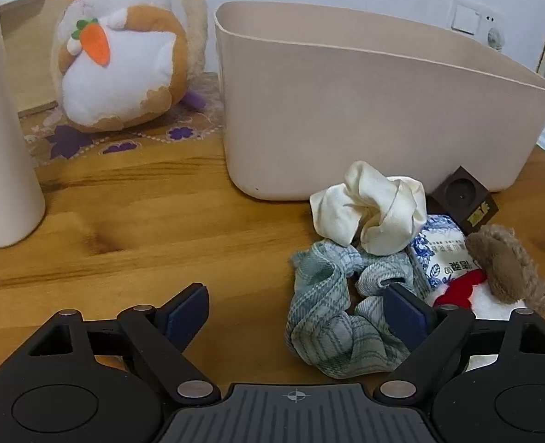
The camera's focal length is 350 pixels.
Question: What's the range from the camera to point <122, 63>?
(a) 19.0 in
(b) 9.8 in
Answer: (b) 9.8 in

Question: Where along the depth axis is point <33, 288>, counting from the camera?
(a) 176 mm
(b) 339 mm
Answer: (a) 176 mm

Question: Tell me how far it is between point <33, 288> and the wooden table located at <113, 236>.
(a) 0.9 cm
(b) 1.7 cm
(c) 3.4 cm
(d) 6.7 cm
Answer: (d) 6.7 cm

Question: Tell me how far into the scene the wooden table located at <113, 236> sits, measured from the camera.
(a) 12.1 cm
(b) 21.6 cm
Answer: (b) 21.6 cm

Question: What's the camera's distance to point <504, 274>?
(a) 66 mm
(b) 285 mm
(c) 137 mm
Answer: (c) 137 mm

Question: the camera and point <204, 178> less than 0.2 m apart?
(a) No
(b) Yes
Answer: (a) No

